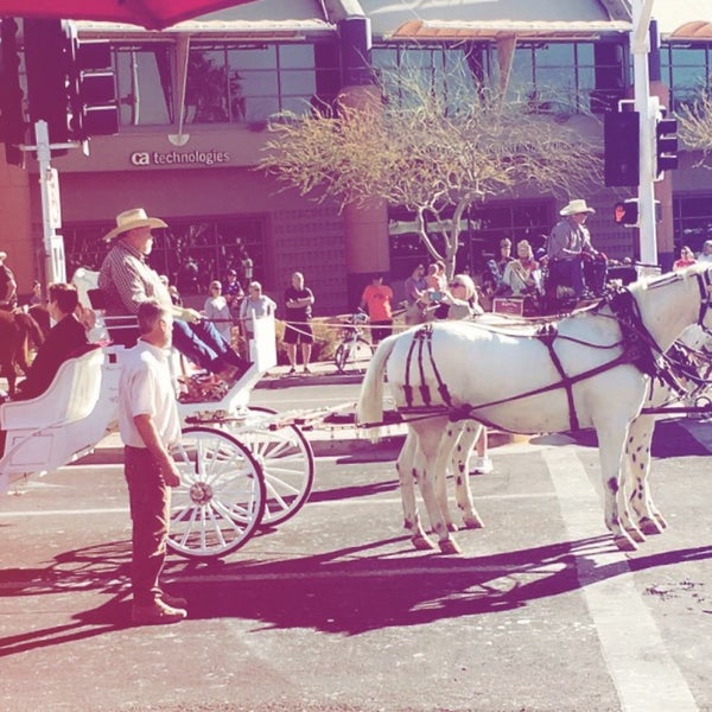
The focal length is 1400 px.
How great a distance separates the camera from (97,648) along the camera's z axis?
8195 millimetres

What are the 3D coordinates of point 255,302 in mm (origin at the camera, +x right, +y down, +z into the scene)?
(-1711, -921, 23969)

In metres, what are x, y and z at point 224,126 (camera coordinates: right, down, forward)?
(-3.77, -6.59, 40.34)

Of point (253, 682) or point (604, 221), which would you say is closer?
point (253, 682)

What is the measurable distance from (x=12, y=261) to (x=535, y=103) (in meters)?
15.9

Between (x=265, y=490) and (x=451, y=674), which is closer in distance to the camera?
(x=451, y=674)

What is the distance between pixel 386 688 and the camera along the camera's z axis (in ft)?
23.7

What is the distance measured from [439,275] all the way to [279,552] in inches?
412

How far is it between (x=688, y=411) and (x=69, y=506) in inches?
221

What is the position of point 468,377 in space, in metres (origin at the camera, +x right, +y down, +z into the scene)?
(0.84, 0.16, 10.51)

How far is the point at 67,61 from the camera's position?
13102 mm

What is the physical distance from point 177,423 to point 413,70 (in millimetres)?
32394

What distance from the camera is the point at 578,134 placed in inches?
1679

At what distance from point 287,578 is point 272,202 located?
3269 cm

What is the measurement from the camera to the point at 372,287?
26.9 meters

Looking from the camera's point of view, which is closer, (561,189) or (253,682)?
(253,682)

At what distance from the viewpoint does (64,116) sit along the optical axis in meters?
13.3

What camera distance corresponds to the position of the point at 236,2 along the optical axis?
10.5 metres

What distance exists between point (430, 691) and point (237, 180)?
1381 inches

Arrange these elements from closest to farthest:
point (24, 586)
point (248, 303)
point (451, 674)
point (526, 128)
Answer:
1. point (451, 674)
2. point (24, 586)
3. point (248, 303)
4. point (526, 128)

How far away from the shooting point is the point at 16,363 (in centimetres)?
2386

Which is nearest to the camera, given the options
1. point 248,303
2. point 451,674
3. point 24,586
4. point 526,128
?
point 451,674

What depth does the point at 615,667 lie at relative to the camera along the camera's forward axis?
24.3 feet
